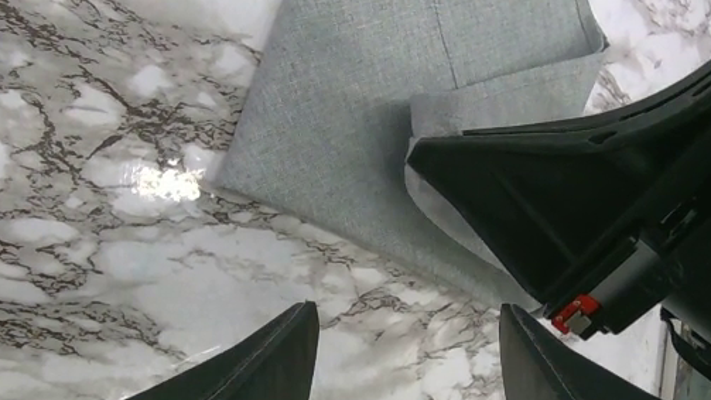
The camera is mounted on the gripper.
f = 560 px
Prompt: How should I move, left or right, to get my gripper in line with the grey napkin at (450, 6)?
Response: right

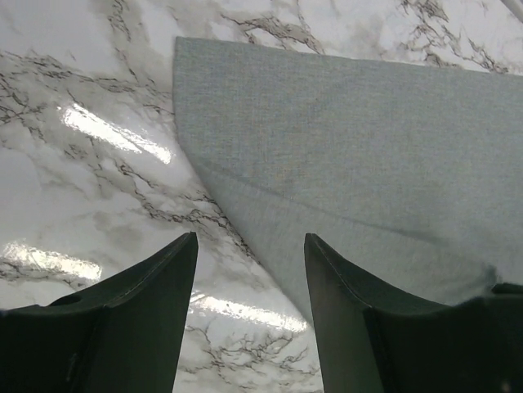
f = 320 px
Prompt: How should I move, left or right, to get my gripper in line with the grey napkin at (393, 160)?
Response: right

